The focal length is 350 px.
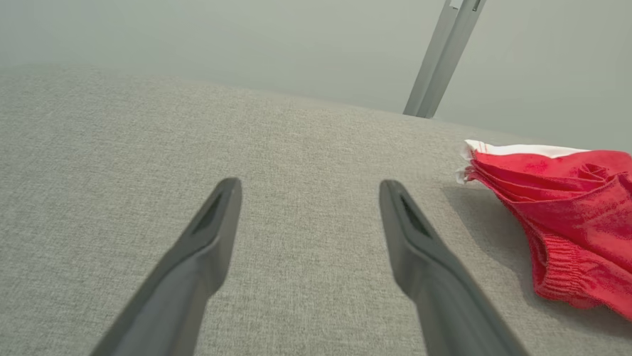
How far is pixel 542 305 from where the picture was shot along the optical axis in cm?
22.8

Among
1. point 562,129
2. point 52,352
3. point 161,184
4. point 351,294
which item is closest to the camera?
point 52,352

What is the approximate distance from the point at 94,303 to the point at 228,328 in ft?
0.231

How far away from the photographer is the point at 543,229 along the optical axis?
9.12 inches

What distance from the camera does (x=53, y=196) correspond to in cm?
21.8

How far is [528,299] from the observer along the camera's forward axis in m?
0.229

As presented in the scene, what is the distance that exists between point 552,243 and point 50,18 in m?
0.870

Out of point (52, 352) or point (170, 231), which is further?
point (170, 231)

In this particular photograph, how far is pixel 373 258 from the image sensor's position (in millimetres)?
230

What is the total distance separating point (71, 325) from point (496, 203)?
1.043ft

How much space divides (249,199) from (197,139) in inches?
3.48

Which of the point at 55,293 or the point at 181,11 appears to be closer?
the point at 55,293

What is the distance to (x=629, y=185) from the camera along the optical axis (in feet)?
0.729

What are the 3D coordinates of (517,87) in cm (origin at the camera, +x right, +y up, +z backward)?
(43.0, 19.4, -74.0)

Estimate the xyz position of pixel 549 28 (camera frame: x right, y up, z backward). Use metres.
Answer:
(0.454, 0.290, -0.670)

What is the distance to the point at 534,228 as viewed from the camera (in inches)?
9.36

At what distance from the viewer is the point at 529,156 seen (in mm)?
275
